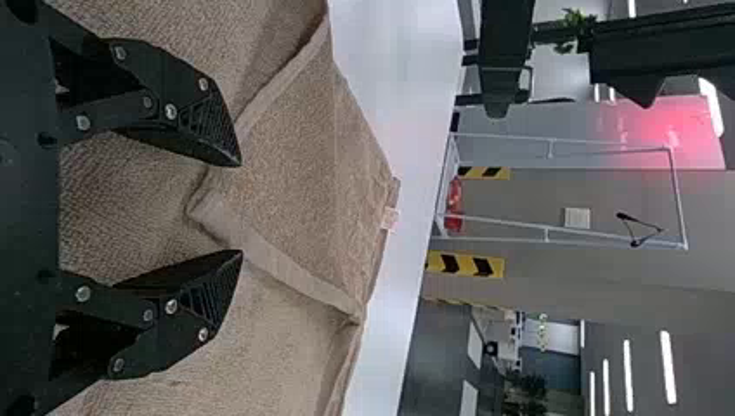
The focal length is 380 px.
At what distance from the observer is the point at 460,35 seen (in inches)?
29.92

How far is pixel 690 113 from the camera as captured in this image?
208.4cm

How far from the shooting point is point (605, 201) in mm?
2058

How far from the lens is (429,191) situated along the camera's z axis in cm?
59.7

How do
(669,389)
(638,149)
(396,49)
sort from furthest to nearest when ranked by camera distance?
(669,389) > (638,149) > (396,49)

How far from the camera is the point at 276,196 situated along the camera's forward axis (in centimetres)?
23.7

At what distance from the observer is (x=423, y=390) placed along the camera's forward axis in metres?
3.823

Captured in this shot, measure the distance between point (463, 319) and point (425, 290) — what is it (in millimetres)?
3376

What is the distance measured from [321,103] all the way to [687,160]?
244.5 centimetres

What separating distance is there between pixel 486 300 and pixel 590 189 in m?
0.999

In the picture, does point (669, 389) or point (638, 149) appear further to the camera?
point (669, 389)

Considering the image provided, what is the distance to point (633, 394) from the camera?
669.9 cm

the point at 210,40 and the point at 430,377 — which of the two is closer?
the point at 210,40

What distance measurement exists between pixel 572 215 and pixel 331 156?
2.133 m

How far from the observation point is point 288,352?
0.852 feet

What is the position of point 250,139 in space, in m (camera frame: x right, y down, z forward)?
(-0.072, -0.039, 0.221)

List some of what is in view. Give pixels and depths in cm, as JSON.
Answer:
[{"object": "towel", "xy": [302, 165], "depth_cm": 25.1}]

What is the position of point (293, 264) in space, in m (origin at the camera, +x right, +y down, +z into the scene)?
(-0.052, 0.038, 0.246)
